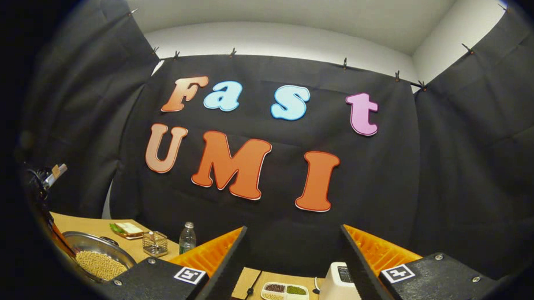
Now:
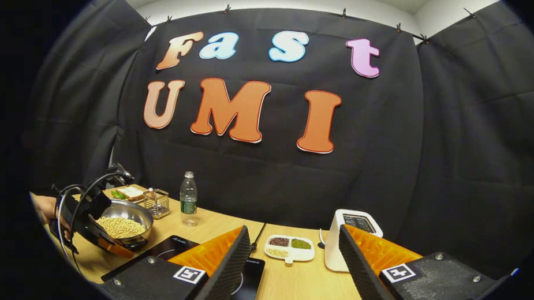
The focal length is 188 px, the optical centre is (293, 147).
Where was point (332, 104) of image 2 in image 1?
[330, 165]
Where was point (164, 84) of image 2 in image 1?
[167, 128]
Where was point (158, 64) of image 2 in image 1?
[163, 105]
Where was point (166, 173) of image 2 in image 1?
[165, 220]
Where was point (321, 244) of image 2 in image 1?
[316, 290]
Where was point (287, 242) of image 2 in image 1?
[283, 288]
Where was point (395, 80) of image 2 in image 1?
[393, 134]
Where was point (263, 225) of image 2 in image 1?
[259, 272]
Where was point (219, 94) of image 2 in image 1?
[221, 149]
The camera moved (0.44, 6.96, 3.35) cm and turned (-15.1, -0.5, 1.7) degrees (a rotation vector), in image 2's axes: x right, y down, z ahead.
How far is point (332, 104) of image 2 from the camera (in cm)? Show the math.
Same point in image 1: (330, 165)
Lens distortion: too large to triangulate
Estimated depth ~ 76.0 cm
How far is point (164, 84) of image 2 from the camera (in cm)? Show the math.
Same point in image 1: (167, 128)
Lens distortion: too large to triangulate
Estimated depth ~ 77.1 cm
